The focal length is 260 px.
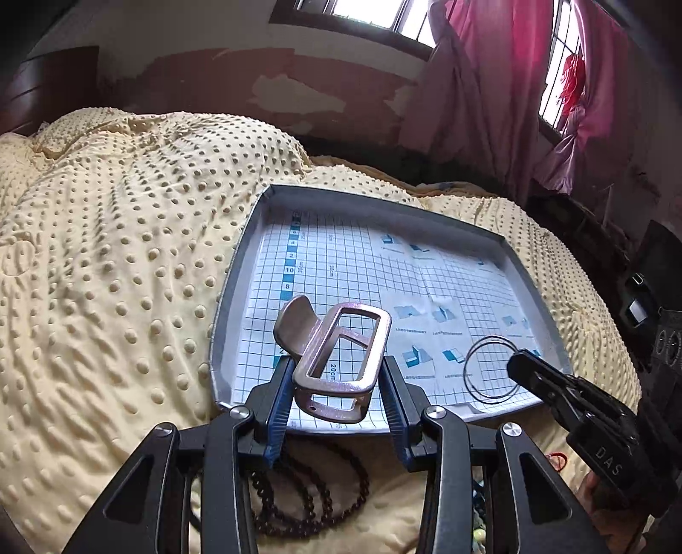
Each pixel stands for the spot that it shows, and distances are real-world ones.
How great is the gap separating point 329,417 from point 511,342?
0.247 metres

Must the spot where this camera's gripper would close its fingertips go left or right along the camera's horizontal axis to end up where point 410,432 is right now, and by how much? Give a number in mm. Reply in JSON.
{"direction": "right", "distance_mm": 23}

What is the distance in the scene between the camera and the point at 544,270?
1.191 ft

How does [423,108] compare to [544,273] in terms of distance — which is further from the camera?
[423,108]

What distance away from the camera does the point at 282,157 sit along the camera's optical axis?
1.286ft

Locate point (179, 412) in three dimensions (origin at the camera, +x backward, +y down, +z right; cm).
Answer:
(-13.0, 7.1, -9.7)

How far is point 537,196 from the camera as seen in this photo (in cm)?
96.6

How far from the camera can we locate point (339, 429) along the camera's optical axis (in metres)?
0.134

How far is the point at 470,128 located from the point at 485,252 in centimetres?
87.2

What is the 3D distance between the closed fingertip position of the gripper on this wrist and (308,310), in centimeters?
3.1

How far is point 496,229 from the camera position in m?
0.407

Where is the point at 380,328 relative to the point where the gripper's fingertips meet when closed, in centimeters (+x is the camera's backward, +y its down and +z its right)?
(0.1, -1.9, 2.2)

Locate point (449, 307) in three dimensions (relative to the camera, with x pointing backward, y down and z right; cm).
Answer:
(-25.8, 1.1, 11.8)

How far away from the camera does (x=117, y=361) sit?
11.7cm

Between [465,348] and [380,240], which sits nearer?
[465,348]

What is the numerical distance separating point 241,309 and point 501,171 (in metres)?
1.186

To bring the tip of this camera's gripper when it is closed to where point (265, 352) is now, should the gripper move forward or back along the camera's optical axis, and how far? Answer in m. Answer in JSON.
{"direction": "forward", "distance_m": 0.055}

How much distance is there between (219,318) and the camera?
16.1cm

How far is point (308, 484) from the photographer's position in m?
0.129

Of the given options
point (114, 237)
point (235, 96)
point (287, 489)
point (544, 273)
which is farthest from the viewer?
point (235, 96)

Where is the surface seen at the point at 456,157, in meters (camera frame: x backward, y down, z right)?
(-0.927, -0.599, 0.514)

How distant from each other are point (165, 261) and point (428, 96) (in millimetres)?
1060

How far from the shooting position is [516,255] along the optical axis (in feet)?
1.039

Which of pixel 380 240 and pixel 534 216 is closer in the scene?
pixel 380 240

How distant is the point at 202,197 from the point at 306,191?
12.0 cm

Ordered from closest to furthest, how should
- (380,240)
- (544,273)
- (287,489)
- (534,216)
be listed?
(287,489) → (380,240) → (544,273) → (534,216)

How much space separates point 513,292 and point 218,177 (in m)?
0.424
